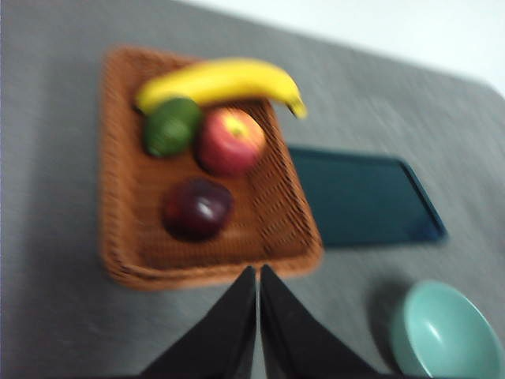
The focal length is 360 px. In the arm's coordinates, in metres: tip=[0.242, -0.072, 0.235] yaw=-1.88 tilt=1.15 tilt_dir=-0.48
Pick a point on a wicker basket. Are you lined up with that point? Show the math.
Wicker basket: pixel (126, 237)
Going straight down, the gripper lands: below the image
Offset right in the image ≈ -0.056 m
Offset up in the image ≈ 0.114 m
Image right, in the arm's axes = (cos(yaw), sin(yaw)) = (cos(-1.88), sin(-1.88)) = (-0.304, -0.953)
Image up, in the arm's axes = (-sin(yaw), cos(yaw)) = (0.953, -0.304)
Move = offset right × image right + offset up × image up = -0.056 × (-0.304, -0.953) + 0.114 × (0.953, -0.304) = (0.126, 0.019) m
New position = tip + move = (0.242, -0.072) + (0.126, 0.019) = (0.368, -0.053) m
Length of the move = √(0.126² + 0.019²) = 0.127 m
Lined up (within 0.02 m)? 0.127 ≥ 0.02, so no
